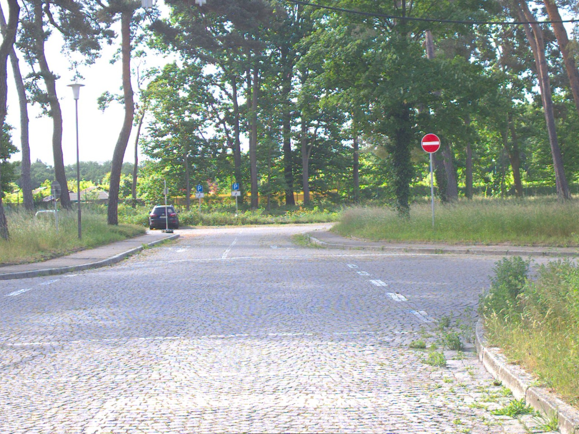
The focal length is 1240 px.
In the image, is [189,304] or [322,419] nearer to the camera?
[322,419]

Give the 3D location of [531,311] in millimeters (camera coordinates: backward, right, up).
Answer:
(-12781, 2495, -973)

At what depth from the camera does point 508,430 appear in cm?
841

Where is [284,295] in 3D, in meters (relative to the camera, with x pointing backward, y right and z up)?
(-18.98, -0.07, -1.19)

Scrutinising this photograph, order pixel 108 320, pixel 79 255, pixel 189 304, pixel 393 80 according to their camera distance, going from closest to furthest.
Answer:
pixel 108 320 < pixel 189 304 < pixel 79 255 < pixel 393 80

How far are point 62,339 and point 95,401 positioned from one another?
4.52 metres

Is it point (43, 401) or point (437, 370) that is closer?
point (43, 401)

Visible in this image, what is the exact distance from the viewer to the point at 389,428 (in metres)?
8.22

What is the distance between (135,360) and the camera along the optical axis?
11.9m

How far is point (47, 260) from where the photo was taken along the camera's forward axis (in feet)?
107

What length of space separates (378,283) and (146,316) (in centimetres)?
582

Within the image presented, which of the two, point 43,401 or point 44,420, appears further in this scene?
point 43,401

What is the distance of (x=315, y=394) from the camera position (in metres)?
9.70

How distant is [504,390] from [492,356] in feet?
4.35

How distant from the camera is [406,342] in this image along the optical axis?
1297cm

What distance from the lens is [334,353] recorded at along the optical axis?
1199 cm

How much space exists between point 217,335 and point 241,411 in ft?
16.2

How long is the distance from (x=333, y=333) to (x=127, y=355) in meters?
2.63

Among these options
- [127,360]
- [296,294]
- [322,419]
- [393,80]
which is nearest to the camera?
[322,419]

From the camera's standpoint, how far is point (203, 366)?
11.2 metres

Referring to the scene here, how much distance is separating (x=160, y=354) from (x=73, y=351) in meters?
1.20

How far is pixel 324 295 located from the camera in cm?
1888

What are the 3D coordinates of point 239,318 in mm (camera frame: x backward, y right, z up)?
(-15607, -632, -1274)
